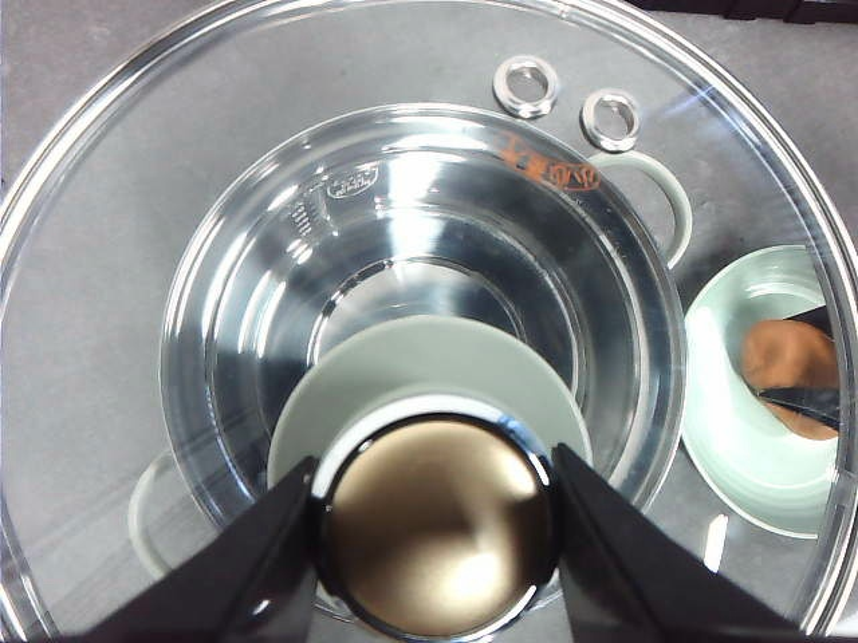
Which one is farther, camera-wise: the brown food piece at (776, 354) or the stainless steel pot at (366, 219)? Out of the brown food piece at (776, 354) and the stainless steel pot at (366, 219), the one further from the camera is the brown food piece.
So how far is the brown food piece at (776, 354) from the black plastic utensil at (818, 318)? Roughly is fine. The vector from the brown food piece at (776, 354) to the black plastic utensil at (818, 318) has a length of 34 mm.
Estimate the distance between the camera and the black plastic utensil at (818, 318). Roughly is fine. Seen from the camera, the black plastic utensil at (818, 318) lies at a depth of 391 mm.
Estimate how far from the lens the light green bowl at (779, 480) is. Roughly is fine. By my estimate, the light green bowl at (779, 480) is 428 mm from the camera.
